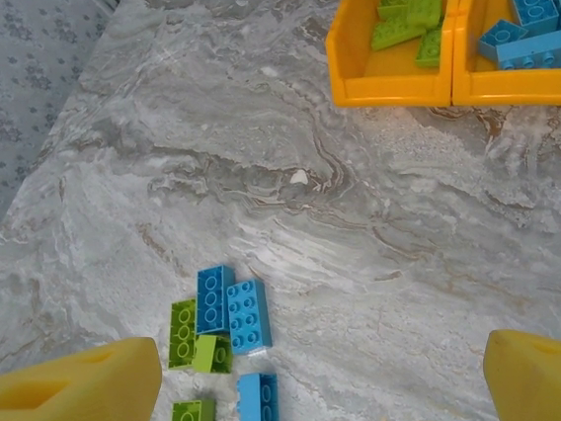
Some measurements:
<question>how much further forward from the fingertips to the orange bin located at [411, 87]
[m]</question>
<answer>0.306 metres</answer>
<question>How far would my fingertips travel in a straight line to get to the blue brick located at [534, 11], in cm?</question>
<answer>40.4 centimetres</answer>
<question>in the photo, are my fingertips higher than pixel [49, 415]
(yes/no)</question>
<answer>yes</answer>
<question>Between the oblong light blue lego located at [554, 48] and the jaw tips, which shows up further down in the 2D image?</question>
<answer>the jaw tips</answer>
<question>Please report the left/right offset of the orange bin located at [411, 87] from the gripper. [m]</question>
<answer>0.089 metres right</answer>
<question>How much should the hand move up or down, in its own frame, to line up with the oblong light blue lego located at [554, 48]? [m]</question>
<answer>0.055 metres up</answer>
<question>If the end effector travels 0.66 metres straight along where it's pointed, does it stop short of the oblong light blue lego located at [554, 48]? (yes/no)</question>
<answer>no</answer>
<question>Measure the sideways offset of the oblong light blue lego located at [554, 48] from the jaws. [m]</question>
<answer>0.203 metres right</answer>
